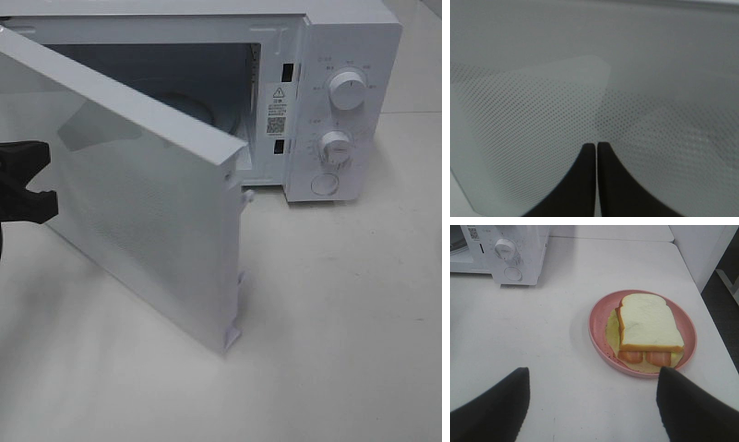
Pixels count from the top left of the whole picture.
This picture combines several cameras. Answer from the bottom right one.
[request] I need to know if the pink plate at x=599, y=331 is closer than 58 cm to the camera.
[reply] Yes.
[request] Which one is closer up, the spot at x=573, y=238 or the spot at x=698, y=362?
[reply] spot at x=698, y=362
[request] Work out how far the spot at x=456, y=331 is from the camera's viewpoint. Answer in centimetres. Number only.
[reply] 44.0
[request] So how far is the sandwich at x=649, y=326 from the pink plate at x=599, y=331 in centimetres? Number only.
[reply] 9.7
